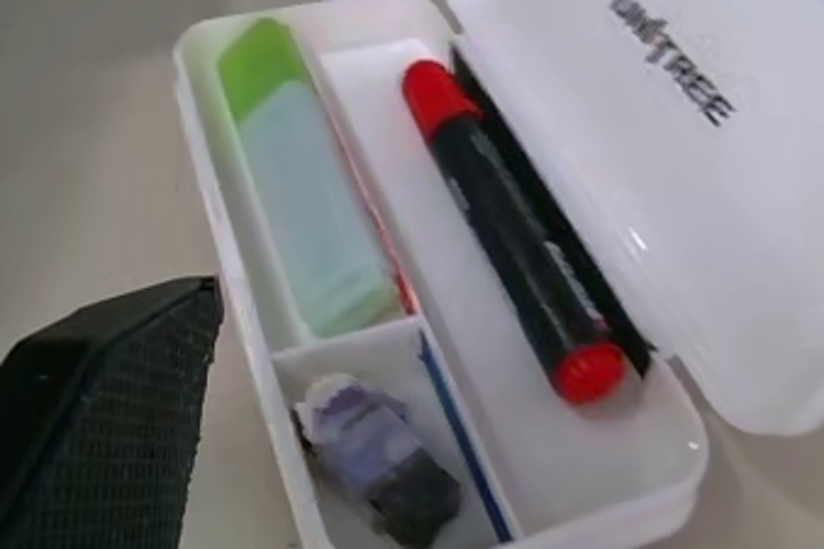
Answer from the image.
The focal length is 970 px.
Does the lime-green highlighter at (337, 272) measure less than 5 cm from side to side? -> Yes.
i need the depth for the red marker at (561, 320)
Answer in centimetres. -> 22.2 cm.
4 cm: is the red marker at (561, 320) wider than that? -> No.
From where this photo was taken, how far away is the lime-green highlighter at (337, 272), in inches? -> 9.6 in.
